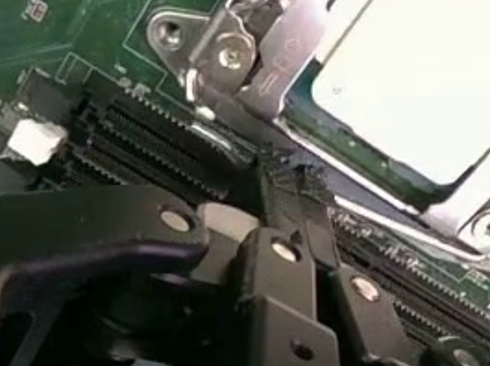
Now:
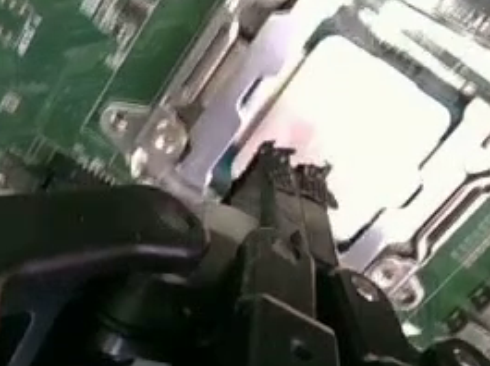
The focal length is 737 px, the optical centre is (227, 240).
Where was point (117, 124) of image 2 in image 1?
[168, 37]
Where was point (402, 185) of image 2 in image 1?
out of view
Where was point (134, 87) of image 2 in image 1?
out of view
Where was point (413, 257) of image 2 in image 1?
out of view
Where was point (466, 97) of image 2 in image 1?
out of view
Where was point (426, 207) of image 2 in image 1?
out of view
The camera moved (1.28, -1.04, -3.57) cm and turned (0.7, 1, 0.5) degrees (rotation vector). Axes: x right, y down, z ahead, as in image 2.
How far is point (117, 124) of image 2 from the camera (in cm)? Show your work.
In image 1: (168, 37)
Lens distortion: small
Corrected for the turn = (168, 37) rotated by (-0.7, -1, -0.5) degrees = (154, 47)
Shift in y = 47 − 124 = -77 px
Pixels from centre = 47 − 240 = -193 px
Depth = (focal length × move down − pixels from centre × move ahead) / shift = (737 × (-1.04) − (-193) × (-3.57)) / (-77) = (-766.48 − 689.01) / (-77) = -1455.49 / (-77) = 18.9 cm
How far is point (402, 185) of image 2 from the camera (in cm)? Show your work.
In image 1: out of view, so can't triangulate
Depth by eye ≈ 18.5 cm
